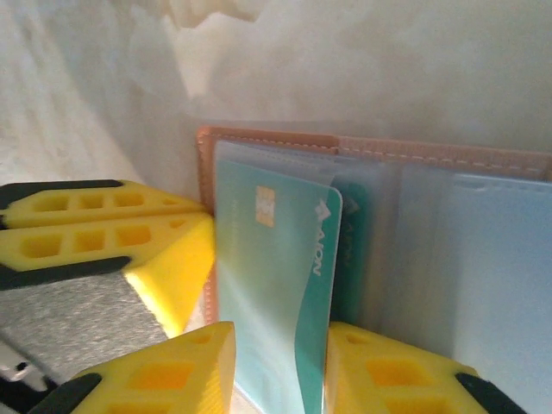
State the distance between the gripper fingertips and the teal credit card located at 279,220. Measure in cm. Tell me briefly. About 3.3 centimetres straight-line.
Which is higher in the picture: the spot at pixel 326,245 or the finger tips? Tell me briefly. The spot at pixel 326,245 is higher in the picture.
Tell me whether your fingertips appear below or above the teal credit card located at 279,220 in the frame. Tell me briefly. In the frame, the fingertips are below the teal credit card located at 279,220.
